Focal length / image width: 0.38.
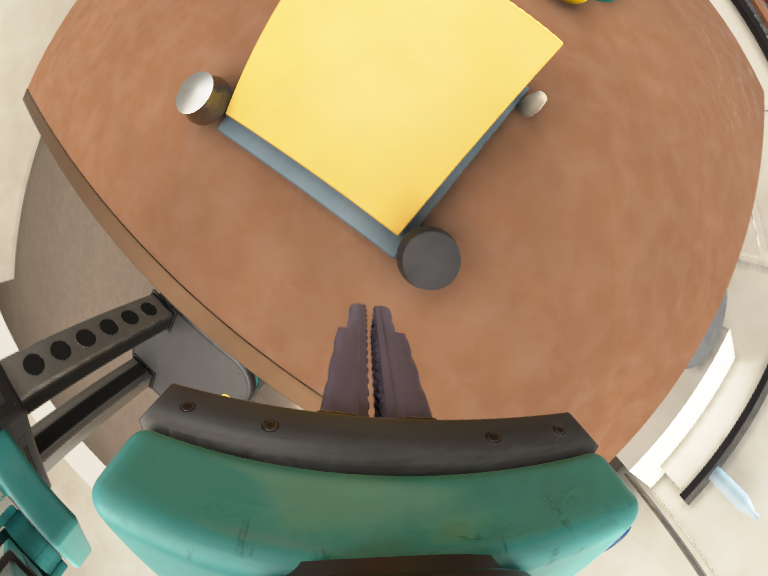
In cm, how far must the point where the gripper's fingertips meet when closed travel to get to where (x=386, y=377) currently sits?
9.3

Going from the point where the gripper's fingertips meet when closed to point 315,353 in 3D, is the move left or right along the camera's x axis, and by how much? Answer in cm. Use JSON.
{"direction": "left", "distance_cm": 5.7}

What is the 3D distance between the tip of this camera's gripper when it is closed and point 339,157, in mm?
127

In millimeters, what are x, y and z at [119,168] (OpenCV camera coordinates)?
(-331, -150, 241)

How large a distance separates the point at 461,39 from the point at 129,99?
395 mm

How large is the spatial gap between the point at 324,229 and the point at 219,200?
0.115m

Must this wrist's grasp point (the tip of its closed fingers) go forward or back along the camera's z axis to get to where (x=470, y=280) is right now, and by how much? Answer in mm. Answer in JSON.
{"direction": "forward", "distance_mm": 59}

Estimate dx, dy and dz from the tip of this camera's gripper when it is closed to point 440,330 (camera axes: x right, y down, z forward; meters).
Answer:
(0.065, 0.018, 0.070)

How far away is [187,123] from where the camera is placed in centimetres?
23.3

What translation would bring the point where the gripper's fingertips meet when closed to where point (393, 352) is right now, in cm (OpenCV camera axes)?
(1.6, 0.7, -7.0)

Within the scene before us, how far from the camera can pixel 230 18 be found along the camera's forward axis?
203mm

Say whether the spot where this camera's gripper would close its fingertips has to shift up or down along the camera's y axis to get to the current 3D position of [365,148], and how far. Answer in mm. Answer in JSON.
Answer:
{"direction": "up", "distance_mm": 127}

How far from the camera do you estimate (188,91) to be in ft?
0.591

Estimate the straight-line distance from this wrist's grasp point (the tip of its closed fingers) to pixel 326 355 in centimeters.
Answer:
10.1

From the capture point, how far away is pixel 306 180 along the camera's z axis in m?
0.241

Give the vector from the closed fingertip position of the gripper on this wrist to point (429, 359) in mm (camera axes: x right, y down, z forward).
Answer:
(56, 48, 77)

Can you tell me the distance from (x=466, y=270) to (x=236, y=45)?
13.57 inches

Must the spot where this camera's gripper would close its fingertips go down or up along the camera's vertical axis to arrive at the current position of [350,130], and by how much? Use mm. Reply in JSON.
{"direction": "up", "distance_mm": 141}

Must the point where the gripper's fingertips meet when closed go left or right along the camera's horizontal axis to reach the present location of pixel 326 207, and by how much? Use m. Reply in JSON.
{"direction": "left", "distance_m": 0.039}

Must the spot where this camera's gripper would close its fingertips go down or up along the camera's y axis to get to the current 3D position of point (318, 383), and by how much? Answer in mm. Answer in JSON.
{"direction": "down", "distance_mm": 77}
